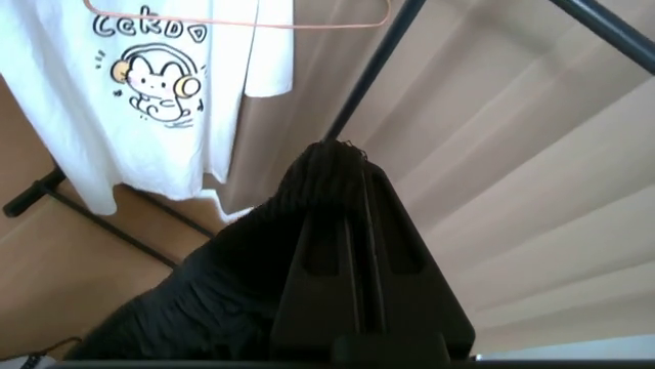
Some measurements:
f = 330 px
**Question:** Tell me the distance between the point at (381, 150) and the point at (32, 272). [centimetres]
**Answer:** 109.2 cm

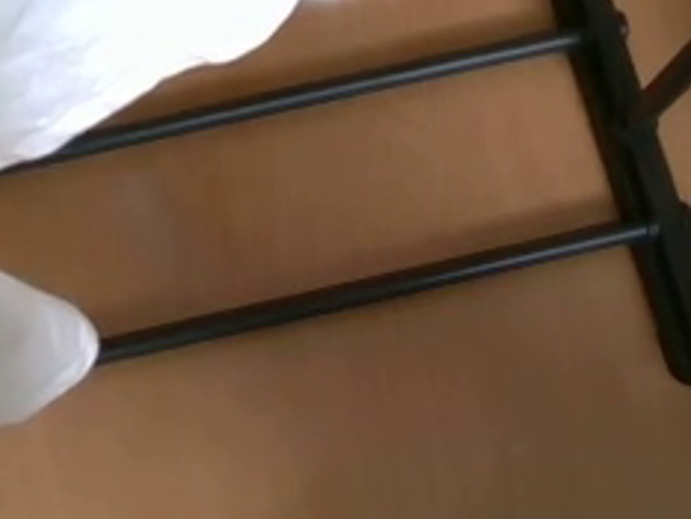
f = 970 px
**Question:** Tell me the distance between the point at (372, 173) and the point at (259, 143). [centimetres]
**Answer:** 9.2 cm

